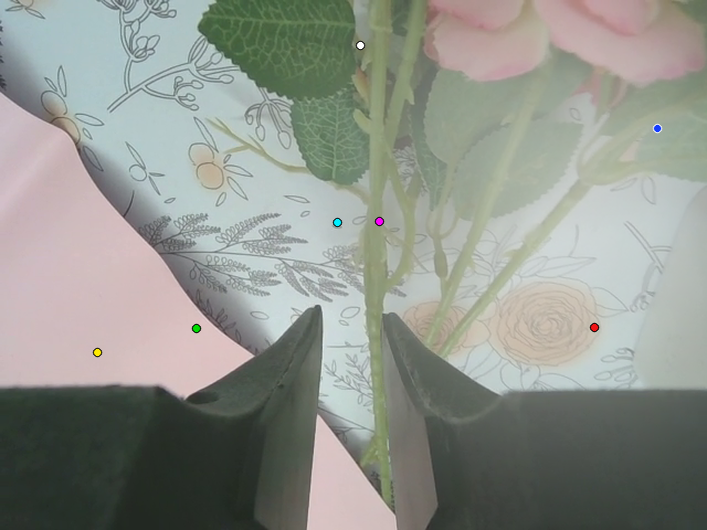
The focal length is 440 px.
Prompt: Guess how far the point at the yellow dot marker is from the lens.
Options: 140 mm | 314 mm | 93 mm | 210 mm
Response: 210 mm

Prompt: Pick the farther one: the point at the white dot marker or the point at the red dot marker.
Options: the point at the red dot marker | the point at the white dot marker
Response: the point at the red dot marker

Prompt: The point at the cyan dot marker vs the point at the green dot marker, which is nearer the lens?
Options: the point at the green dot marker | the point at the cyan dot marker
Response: the point at the cyan dot marker

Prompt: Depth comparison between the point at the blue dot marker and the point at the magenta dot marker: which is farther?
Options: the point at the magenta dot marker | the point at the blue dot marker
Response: the point at the magenta dot marker

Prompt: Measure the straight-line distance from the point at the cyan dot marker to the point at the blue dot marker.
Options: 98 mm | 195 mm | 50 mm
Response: 98 mm

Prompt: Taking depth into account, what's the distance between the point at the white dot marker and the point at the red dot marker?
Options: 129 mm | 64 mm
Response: 129 mm

